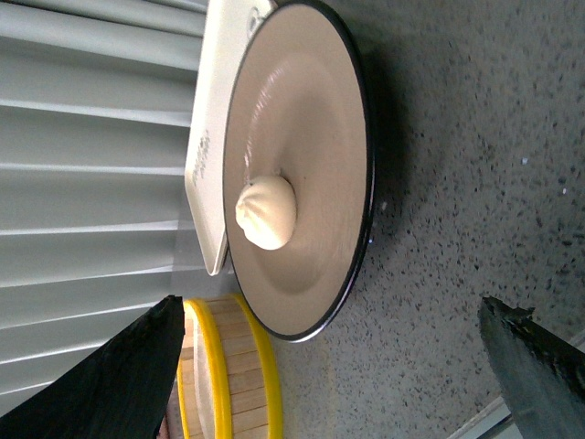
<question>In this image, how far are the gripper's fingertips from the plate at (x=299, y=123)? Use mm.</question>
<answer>193 mm</answer>
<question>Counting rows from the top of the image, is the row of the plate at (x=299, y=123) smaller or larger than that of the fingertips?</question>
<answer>smaller</answer>
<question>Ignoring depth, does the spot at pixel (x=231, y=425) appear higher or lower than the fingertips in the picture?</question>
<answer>lower</answer>
